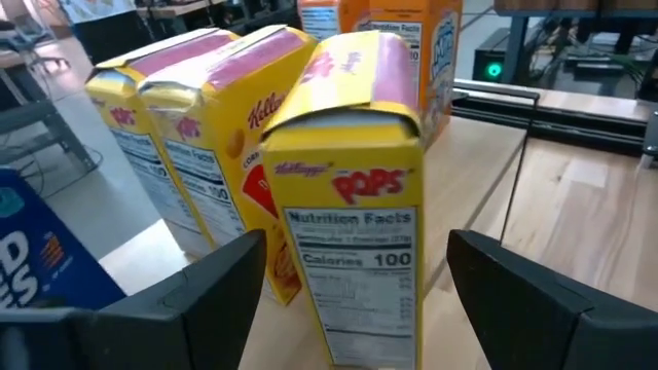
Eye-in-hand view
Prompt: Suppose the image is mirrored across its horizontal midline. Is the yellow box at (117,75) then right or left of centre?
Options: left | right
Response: left

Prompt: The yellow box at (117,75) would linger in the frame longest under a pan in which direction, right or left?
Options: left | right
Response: left

